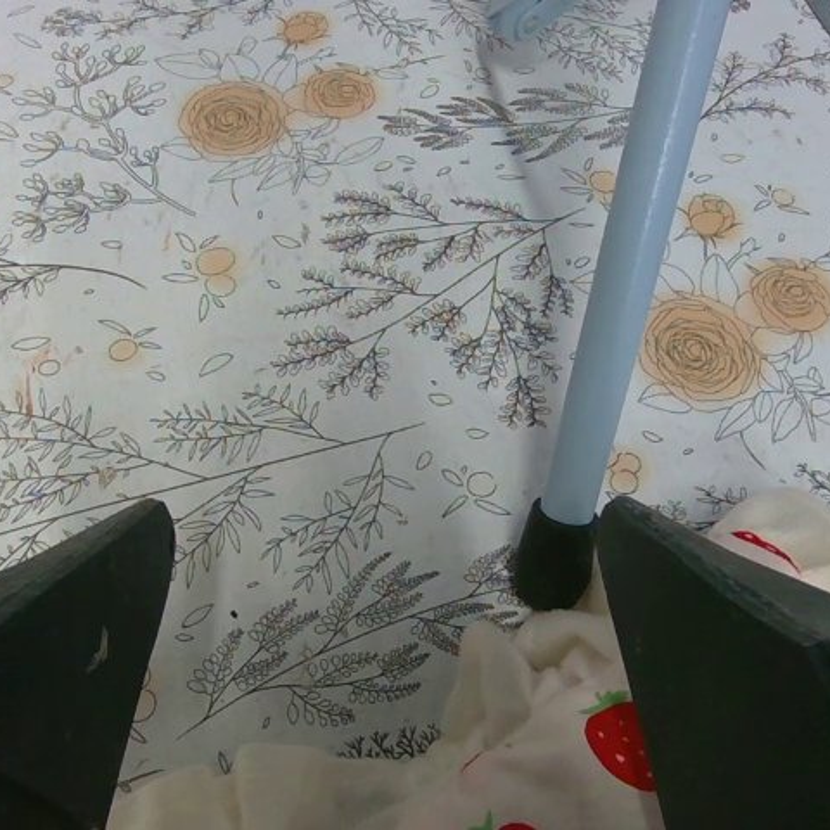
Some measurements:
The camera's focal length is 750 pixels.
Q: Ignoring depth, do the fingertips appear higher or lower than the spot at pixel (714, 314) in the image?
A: The fingertips are lower in the image.
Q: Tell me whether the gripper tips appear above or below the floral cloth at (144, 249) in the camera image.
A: The gripper tips appear below the floral cloth at (144, 249) in the camera image.
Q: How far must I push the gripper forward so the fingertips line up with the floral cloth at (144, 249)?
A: Approx. 0.120 metres.
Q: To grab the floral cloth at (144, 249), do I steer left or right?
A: For the floral cloth at (144, 249), it's left.
